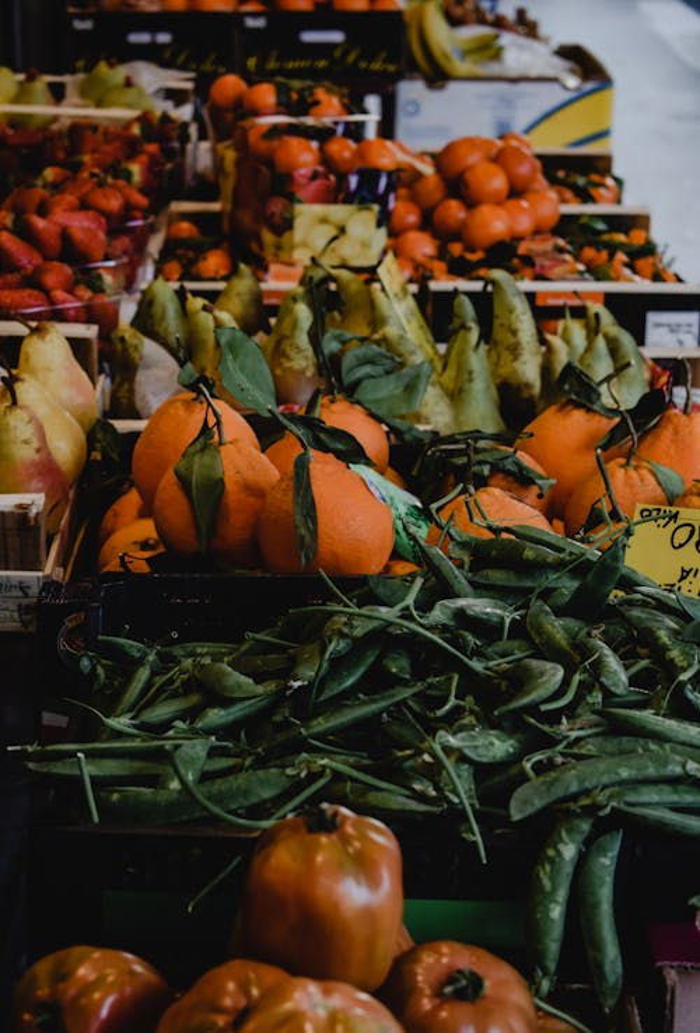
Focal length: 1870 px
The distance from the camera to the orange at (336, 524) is 1.12 meters.
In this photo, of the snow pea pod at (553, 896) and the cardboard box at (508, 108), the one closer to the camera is the snow pea pod.
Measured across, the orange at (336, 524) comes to 0.08 meters.
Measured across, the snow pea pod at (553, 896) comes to 0.02 meters.
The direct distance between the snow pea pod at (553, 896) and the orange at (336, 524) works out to 0.30 meters.
